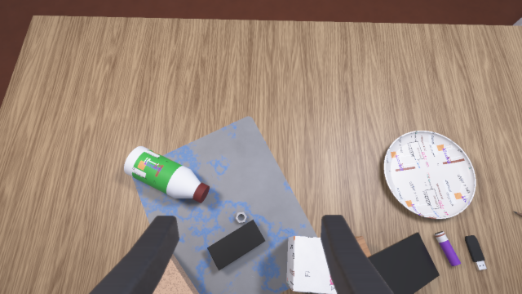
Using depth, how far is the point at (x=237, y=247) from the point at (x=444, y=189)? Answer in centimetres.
35.7 cm.

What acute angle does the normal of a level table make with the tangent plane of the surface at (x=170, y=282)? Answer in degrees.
67°.

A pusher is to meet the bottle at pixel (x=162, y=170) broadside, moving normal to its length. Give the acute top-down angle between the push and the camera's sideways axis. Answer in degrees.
65°.

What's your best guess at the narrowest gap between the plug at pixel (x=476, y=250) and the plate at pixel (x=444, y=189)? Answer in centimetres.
3.7 cm.

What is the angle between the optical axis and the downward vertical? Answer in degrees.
19°.

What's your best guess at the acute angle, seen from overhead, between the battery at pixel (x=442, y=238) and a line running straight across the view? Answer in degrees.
69°.

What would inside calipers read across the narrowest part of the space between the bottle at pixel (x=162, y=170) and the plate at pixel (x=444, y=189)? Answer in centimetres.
29.0 cm.

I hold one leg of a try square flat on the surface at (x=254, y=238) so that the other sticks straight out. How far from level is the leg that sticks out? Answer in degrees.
90°.

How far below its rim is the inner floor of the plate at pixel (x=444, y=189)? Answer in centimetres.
1.2 cm.

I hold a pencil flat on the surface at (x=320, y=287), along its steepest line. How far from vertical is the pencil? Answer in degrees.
90°.

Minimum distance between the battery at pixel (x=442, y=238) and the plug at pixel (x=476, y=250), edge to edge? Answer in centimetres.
2.3 cm.

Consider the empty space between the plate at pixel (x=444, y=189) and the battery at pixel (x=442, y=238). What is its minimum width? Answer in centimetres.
2.0 cm.

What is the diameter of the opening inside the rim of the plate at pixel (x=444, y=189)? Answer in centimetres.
14.7 cm.

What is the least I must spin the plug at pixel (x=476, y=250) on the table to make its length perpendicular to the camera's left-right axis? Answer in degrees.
9°.

